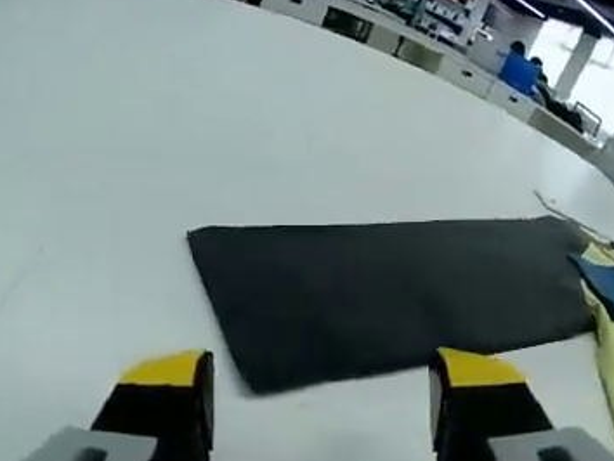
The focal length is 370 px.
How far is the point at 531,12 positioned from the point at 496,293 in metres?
7.398

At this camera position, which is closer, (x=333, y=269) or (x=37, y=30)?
(x=333, y=269)

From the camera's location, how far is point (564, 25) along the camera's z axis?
184.67 inches

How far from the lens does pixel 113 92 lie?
29.3 centimetres

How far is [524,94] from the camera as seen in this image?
2181mm

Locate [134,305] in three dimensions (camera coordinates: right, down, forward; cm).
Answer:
(-7.8, 3.5, 15.2)

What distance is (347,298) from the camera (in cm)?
18.6

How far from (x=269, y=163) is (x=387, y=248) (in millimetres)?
116

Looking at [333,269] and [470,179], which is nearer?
[333,269]

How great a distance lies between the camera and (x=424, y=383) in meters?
0.169

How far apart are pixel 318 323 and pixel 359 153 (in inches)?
8.59

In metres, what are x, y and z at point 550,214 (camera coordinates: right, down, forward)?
(0.323, -0.016, 0.410)

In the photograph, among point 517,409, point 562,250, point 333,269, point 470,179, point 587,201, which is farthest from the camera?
point 587,201

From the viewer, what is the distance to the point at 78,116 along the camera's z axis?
9.73 inches

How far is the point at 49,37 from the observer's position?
1.165 ft

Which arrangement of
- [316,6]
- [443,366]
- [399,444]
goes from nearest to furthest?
[443,366] < [399,444] < [316,6]

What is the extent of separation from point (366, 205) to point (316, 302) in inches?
4.79

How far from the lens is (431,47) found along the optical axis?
6.909ft

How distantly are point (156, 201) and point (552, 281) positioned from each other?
0.318 meters

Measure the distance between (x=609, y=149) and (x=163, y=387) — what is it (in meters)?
3.317

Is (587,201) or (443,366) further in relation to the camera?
(587,201)

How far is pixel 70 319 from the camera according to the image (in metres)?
0.132

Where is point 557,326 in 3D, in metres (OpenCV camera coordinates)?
(0.186, 0.076, 0.221)
